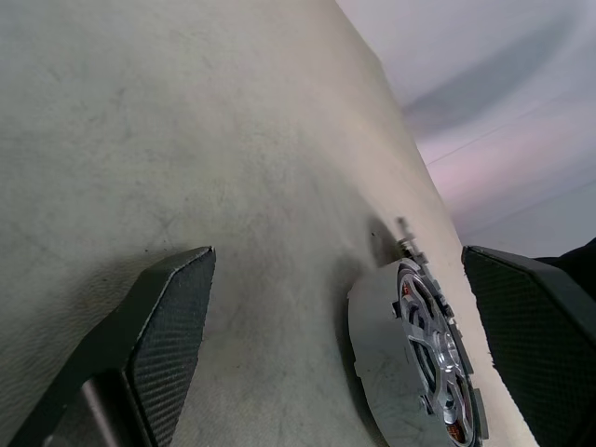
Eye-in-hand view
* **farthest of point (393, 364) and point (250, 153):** point (250, 153)
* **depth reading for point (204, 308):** 9.2 centimetres
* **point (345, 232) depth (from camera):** 21.6 centimetres
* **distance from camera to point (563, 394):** 6.4 centimetres
